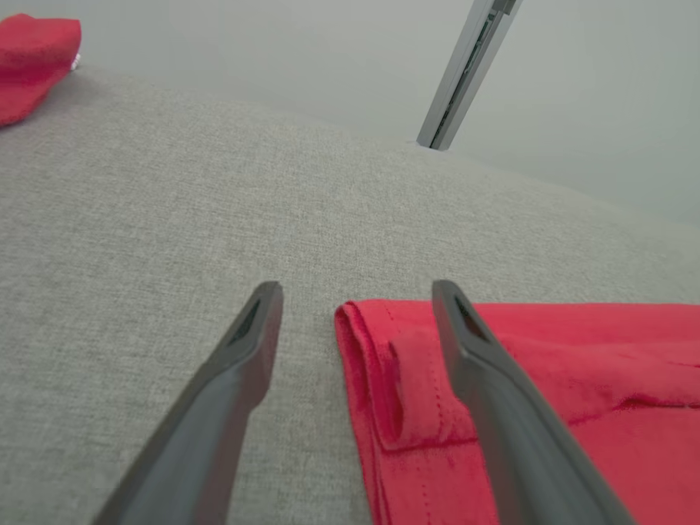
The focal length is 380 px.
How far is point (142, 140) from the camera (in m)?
0.218
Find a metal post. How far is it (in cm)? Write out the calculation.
Pixel: (469, 57)
Endpoints: (454, 47), (491, 65)
Size in pixels = √((491 - 454)² + (65 - 47)²) = 41 px
True size ≈ 6.9 cm
Depth = focal length × true size / size in pixels = 380 × 6.9 / 41 = 64.0 cm
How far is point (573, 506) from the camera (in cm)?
5.2
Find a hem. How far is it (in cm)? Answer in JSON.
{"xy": [381, 371], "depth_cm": 12.7}
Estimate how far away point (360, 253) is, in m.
0.194
